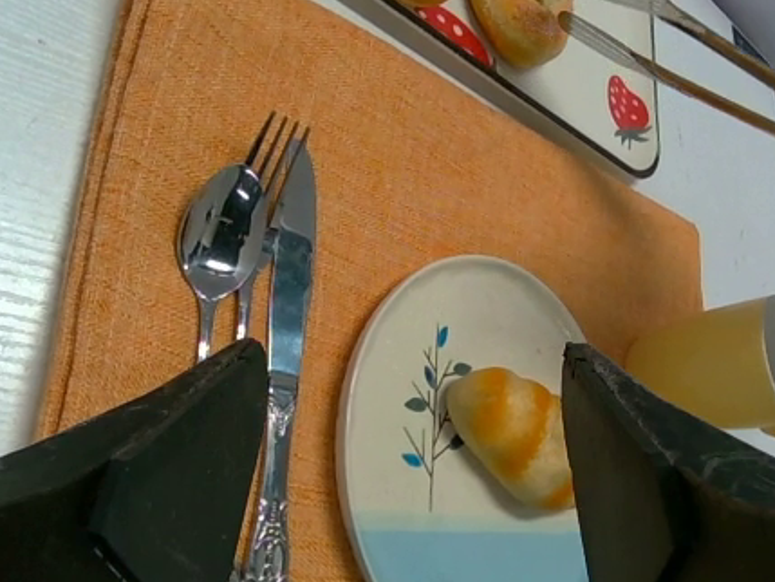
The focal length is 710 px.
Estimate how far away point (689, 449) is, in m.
0.087
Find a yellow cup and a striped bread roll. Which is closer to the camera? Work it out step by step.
Yellow cup: at (734, 366), depth ≈ 42.5 cm
Striped bread roll: at (506, 416), depth ≈ 33.9 cm
Compare the depths: 33.9 < 42.5
Answer: striped bread roll
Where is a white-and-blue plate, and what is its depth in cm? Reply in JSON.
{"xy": [481, 577], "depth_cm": 34.5}
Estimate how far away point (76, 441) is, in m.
0.089
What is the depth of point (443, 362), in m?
0.359
